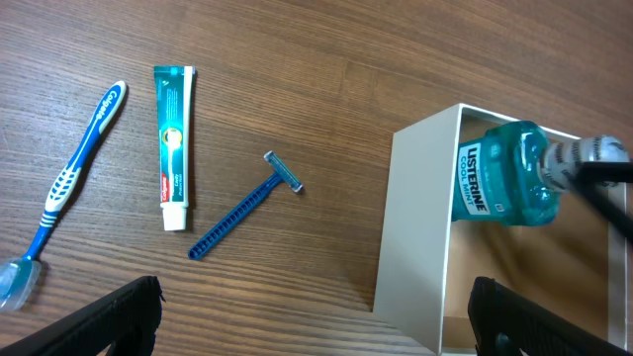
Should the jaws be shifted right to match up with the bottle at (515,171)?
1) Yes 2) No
1
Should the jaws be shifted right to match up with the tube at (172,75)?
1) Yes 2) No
2
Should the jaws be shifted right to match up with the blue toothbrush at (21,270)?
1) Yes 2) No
2
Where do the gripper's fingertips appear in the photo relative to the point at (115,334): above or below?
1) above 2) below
1
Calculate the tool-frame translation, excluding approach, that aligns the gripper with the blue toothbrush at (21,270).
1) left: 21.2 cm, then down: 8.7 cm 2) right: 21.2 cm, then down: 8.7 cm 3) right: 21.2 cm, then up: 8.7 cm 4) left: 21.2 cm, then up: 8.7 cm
1
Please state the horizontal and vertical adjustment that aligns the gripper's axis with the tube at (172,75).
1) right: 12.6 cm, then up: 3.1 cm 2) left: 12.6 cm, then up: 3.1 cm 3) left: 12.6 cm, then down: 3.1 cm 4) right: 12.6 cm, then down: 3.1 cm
2
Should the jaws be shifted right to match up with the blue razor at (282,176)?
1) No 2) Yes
1
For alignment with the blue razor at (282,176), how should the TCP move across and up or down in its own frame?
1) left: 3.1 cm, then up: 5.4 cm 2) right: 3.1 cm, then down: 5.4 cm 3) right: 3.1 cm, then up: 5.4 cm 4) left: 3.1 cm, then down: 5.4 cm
4
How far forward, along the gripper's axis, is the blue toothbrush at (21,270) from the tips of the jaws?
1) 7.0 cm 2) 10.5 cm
2
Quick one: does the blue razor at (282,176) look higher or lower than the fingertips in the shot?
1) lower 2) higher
2
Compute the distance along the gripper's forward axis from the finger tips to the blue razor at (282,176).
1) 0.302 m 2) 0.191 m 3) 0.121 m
2
